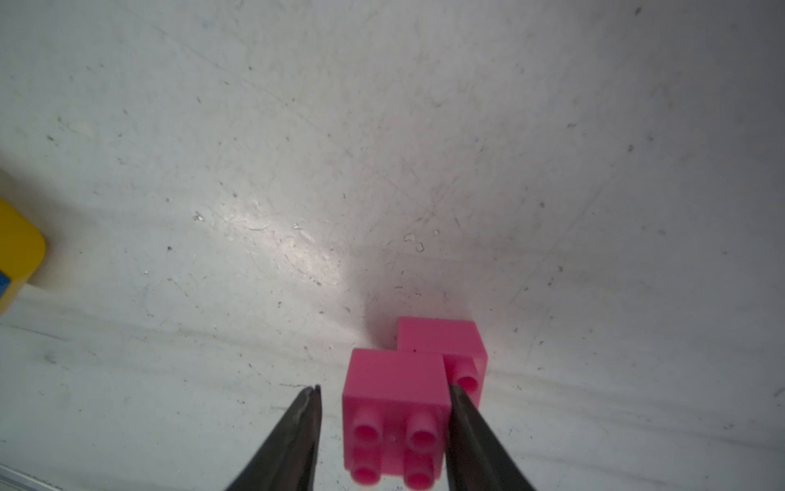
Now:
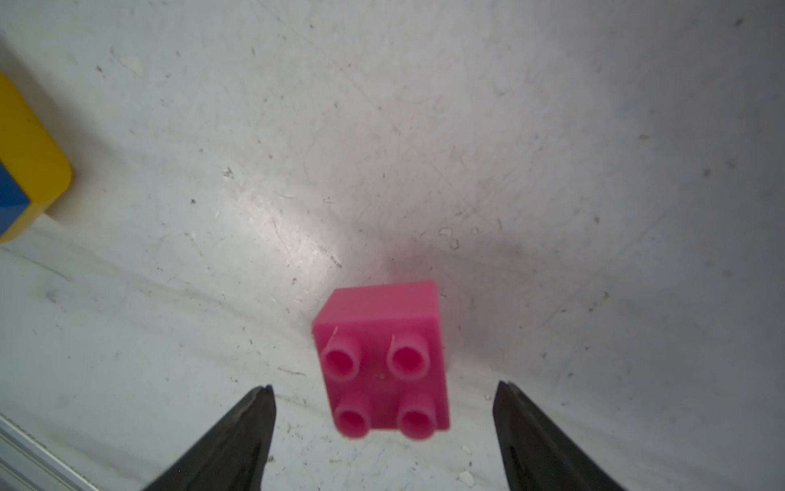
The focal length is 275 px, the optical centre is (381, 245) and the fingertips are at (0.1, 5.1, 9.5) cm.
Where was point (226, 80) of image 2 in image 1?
[178, 130]
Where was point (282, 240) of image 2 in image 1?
[261, 269]
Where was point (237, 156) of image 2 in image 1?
[203, 199]
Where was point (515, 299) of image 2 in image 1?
[482, 286]
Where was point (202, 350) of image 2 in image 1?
[206, 381]
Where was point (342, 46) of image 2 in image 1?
[283, 83]
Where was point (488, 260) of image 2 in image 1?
[452, 256]
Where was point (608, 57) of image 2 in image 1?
[528, 57]
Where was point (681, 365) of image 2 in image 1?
[633, 317]
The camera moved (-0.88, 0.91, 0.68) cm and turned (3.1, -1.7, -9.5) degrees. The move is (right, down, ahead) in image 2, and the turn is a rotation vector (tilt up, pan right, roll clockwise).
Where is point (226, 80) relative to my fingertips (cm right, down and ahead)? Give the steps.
Same point in image 1: (178, 130)
Lens distortion: small, but non-square pixels can throw off triangulation
Estimated depth ~ 9.2 cm
Right of the camera ~ -5.2 cm
Down from the camera ~ -5.2 cm
From the fingertips = (right, down, depth) - fingertips = (-5.2, -5.2, 9.2) - (0.1, 5.1, 9.5) = (-5.3, -10.3, -0.3) cm
Between the fingers? no
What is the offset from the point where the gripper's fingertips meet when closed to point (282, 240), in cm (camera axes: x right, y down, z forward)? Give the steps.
Same point in image 1: (261, 269)
Lens distortion: small
Corrected for the turn = (261, 269) rotated by (-3.1, 1.7, 9.5) degrees = (267, 264)
Shift in y = 264 - 240 = 24 px
Pixels from centre = 264 - 245 = 19 px
Depth = (focal length * move down - pixels from centre * move ahead) / shift = (275 * 0.91 - 19 * 0.68) / 24 = (250.25 - 12.92) / 24 = 237.33 / 24 = 9.9 cm
Right of the camera = (x - centre x) * depth / focal length = (282 - 381) * 9.9 / 275 = -3.6 cm
Down from the camera = (y - centre y) * depth / focal length = (240 - 245) * 9.9 / 275 = -0.2 cm
From the fingertips = (right, down, depth) - fingertips = (-3.6, -0.2, 9.9) - (0.1, 5.1, 9.5) = (-3.7, -5.3, 0.4) cm
Between the fingers? no
